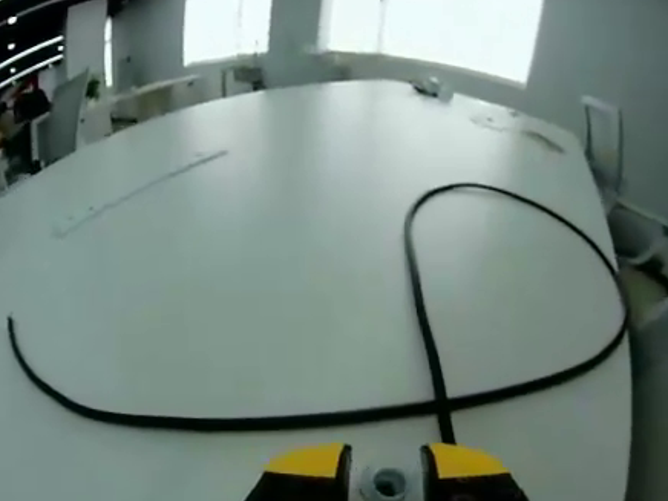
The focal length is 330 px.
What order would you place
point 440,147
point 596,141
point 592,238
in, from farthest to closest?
point 596,141 > point 440,147 > point 592,238

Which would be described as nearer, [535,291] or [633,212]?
[535,291]

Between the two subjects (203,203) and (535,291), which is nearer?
(535,291)

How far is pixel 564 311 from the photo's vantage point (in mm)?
216

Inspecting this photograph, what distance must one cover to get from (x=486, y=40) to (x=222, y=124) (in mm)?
1964

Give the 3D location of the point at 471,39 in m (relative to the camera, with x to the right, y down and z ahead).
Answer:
(0.846, -1.504, 1.743)

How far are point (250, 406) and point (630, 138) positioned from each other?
7.951 feet

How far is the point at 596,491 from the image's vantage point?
0.312ft

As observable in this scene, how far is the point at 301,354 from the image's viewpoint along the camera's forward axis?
0.19 metres

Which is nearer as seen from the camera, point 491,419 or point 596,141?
point 491,419

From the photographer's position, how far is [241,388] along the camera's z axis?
0.17 metres

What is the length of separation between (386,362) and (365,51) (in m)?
2.63

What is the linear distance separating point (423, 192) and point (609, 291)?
0.801ft

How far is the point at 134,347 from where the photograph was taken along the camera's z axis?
0.18 m

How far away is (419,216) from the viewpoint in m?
0.33

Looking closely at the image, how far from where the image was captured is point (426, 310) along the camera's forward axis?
0.712 feet

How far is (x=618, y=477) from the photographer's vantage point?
0.318ft

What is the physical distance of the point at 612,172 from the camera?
33.63 inches

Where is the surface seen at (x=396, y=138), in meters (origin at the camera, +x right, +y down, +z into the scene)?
(0.111, -0.215, 0.585)

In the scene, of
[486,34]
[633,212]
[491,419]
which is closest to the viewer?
[491,419]

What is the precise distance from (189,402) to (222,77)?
10.366 feet

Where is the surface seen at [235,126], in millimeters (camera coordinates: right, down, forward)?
(-224, -277, 661)

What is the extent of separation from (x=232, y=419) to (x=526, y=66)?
2.36 meters
